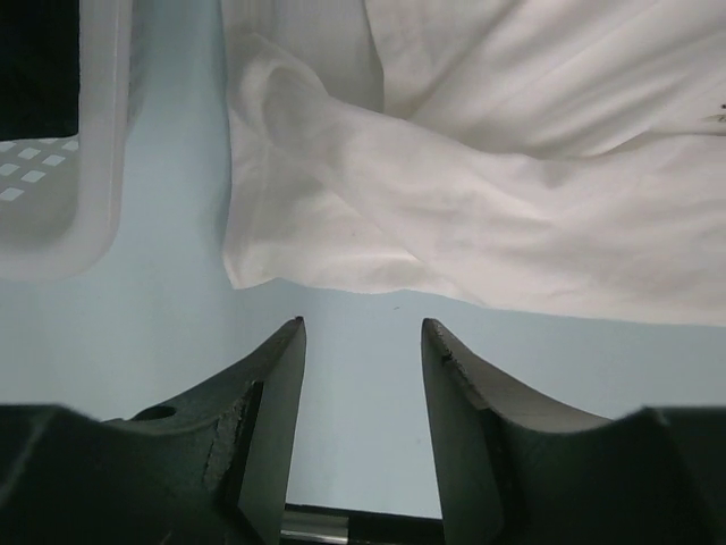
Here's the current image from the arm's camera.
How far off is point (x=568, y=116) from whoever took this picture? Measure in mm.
216 millimetres
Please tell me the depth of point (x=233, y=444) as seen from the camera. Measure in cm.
7.2 centimetres
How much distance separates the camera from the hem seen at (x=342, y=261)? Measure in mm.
248 millimetres
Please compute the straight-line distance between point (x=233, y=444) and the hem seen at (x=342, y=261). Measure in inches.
7.1 inches
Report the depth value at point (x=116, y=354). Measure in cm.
30.8 centimetres
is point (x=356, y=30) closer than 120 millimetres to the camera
No
